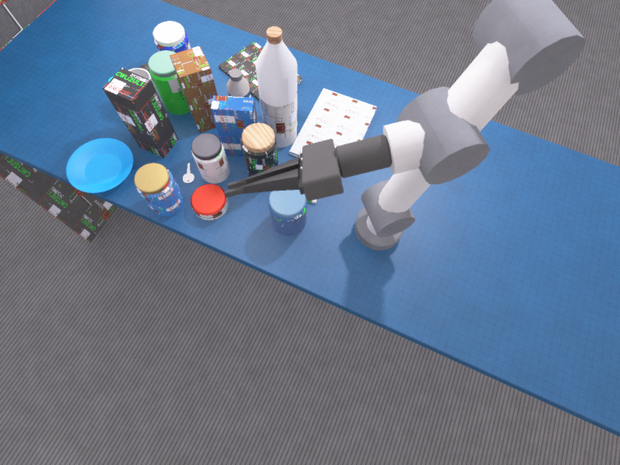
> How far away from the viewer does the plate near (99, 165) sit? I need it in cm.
about 95.7 cm
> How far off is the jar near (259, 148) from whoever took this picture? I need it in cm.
about 81.7 cm
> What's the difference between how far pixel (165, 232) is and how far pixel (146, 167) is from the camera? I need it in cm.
about 101.3 cm
